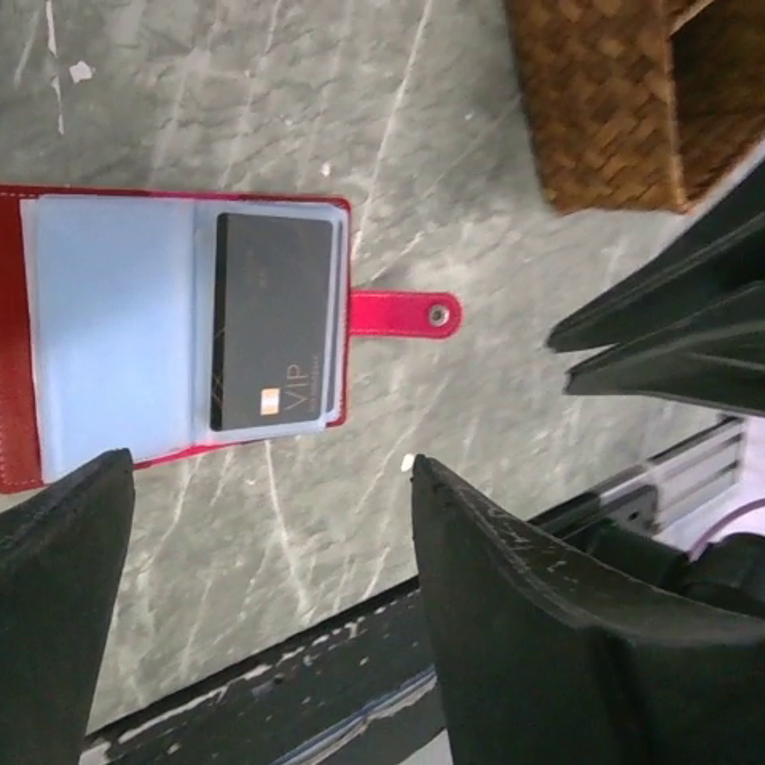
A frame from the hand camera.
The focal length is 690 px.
### Would a gripper entering from the left border of the photo reach the wicker basket located at [665, 80] sooner than one entering from the right border?
No.

### Would turning the camera to the right make the wicker basket located at [665, 80] drift toward the edge of the frame?
No.

